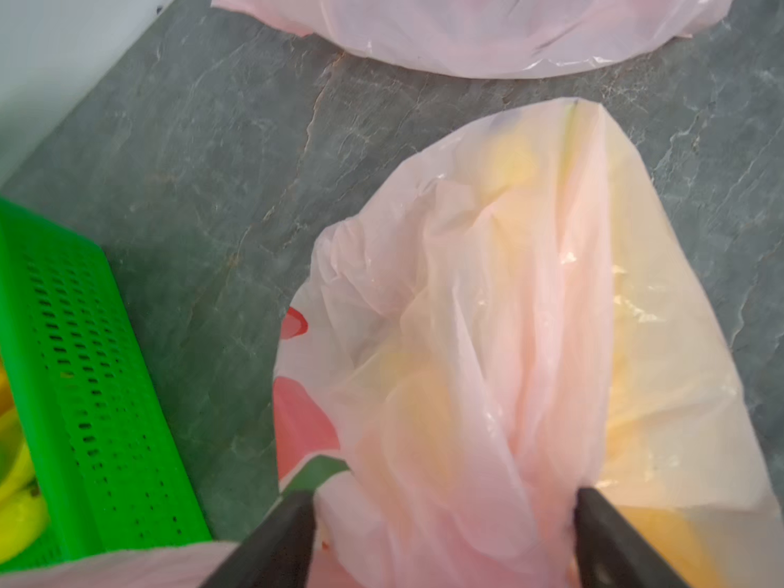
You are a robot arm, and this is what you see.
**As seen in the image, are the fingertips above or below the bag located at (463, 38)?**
Below.

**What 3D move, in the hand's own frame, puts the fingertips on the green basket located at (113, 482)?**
17.5 cm to the left, 7.7 cm down and 7.0 cm forward.

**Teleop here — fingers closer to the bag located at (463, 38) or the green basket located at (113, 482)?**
The green basket.

